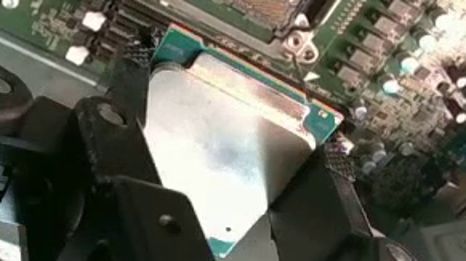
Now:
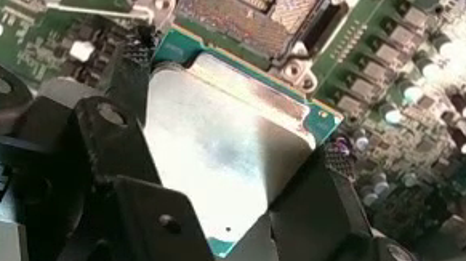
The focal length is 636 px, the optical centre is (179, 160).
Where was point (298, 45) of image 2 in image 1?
[300, 17]
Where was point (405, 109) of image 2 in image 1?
[403, 80]
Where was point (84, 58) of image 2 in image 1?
[96, 28]
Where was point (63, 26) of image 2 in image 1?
out of view
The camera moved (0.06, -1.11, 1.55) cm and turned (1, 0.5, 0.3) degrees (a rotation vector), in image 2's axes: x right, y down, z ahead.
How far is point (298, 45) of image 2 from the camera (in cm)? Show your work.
In image 1: (300, 17)
Lens distortion: small
With the camera's turn undone = (300, 17) rotated by (-1, -0.5, -0.3) degrees = (293, 28)
Shift in y = 28 - 45 = -17 px
Pixels from centre = 28 - 160 = -132 px
Depth = (focal length * move down - pixels from centre * move ahead) / shift = (636 * (-1.11) - (-132) * 1.55) / (-17) = (-705.96 - (-204.6)) / (-17) = -501.36 / (-17) = 29.5 cm
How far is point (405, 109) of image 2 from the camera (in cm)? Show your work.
In image 1: (403, 80)
Lens distortion: small
With the camera's turn undone = (403, 80) rotated by (-1, -0.5, -0.3) degrees = (396, 90)
Shift in y = 90 - 109 = -19 px
Pixels from centre = 90 - 160 = -70 px
Depth = (focal length * move down - pixels from centre * move ahead) / shift = (636 * (-1.11) - (-70) * 1.55) / (-19) = (-705.96 - (-108.5)) / (-19) = -597.46 / (-19) = 31.4 cm
